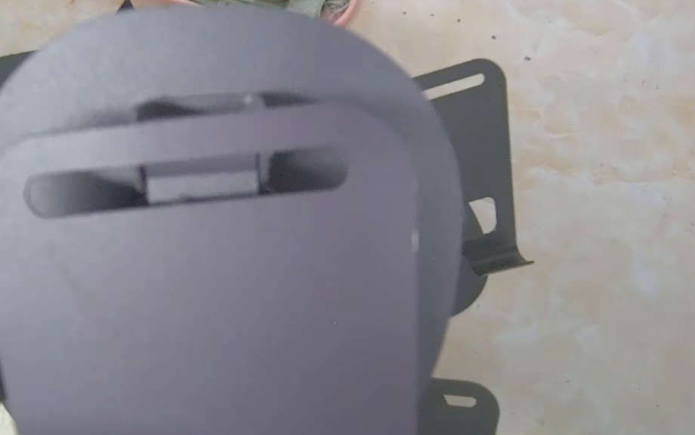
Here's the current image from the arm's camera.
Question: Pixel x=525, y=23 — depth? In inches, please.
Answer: 13.6 inches

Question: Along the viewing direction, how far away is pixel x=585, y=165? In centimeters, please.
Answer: 32.0 centimeters

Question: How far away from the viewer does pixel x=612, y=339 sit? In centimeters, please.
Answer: 29.0 centimeters

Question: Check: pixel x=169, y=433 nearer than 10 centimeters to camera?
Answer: yes

